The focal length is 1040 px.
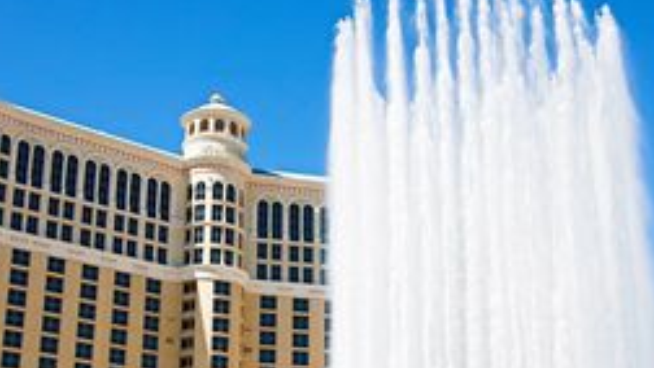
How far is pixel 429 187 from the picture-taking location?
32.4 m

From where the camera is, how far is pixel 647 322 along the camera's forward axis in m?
30.1

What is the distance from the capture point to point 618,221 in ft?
101

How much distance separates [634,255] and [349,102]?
1057cm

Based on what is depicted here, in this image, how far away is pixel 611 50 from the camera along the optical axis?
33.0 meters

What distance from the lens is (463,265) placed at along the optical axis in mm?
30767

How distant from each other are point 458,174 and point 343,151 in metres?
4.52

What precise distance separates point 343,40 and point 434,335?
437 inches

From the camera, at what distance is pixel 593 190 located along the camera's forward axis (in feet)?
101

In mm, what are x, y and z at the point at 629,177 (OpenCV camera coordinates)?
(9232, -186, 31660)

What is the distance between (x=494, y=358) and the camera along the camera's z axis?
28700 mm

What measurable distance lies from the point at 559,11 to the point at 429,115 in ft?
17.1

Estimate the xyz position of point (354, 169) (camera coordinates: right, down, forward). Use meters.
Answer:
(0.91, -0.45, 34.38)

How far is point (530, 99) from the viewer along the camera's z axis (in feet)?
105

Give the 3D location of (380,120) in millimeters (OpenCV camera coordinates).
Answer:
(1761, -2063, 34335)

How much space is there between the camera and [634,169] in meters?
31.9
